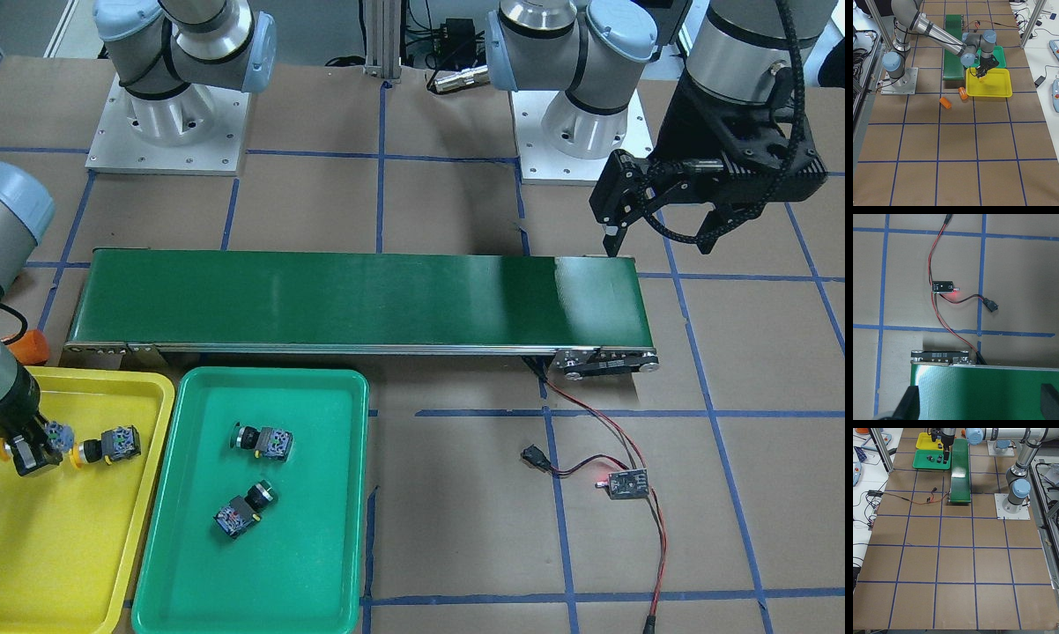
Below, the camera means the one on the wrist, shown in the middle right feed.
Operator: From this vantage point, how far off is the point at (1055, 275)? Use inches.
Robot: I'd say 19.0 in.
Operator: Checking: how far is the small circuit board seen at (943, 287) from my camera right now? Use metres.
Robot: Roughly 0.474 m from the viewpoint.
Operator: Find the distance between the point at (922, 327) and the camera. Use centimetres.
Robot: Estimated at 49.1 cm.
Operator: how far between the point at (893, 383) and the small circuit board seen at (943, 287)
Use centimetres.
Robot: Looks like 26.2 cm.
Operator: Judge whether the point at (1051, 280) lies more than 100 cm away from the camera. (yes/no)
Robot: no
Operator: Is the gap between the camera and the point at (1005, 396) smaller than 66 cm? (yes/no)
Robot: yes
